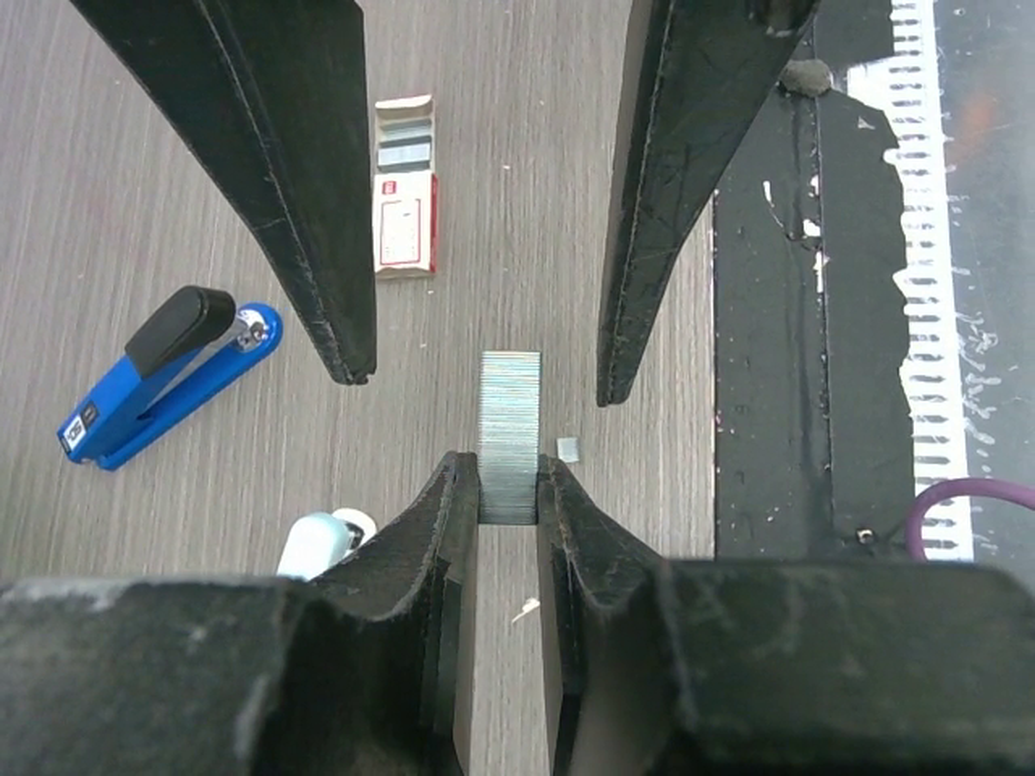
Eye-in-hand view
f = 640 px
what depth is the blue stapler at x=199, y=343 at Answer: around 367 mm
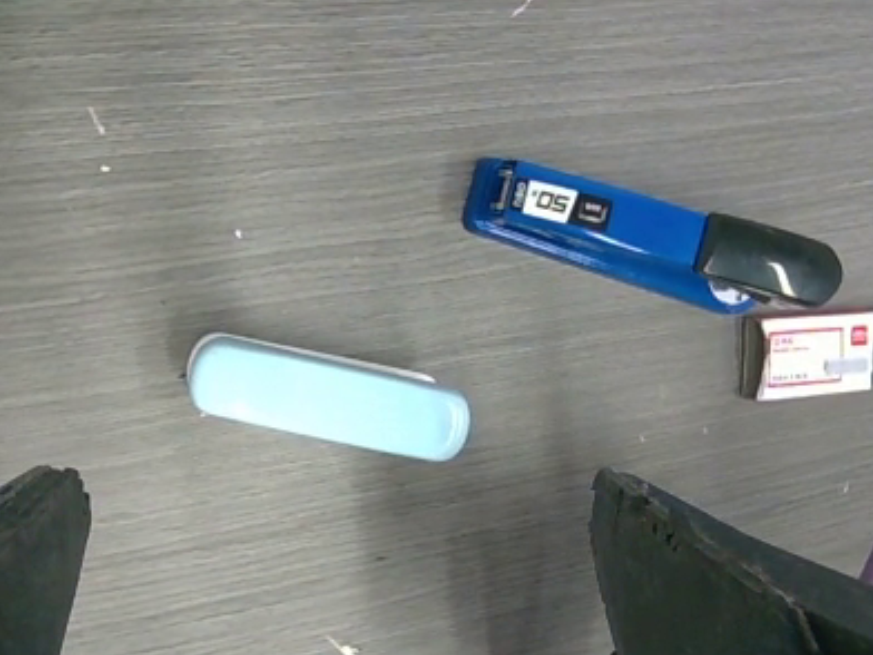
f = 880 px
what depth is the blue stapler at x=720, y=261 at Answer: around 343 mm
